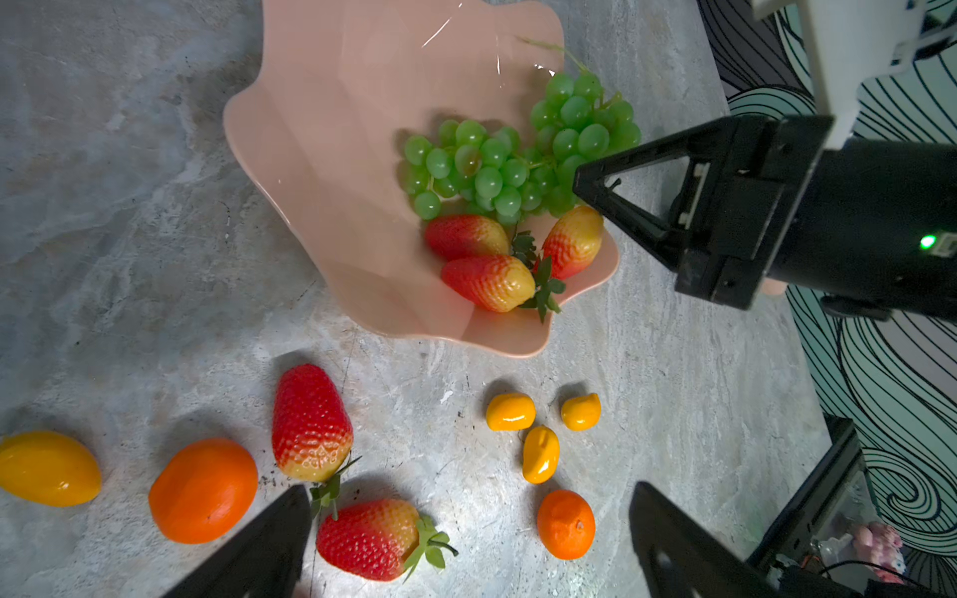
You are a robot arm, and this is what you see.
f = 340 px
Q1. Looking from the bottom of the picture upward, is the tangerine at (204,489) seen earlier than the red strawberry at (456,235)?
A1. Yes.

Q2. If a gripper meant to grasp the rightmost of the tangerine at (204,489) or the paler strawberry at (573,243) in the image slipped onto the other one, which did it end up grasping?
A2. The tangerine.

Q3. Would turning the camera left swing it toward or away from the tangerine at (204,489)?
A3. Toward.

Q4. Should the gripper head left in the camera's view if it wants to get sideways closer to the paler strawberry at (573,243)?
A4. No.

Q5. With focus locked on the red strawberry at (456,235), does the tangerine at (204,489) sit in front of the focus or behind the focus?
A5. In front of the focus.

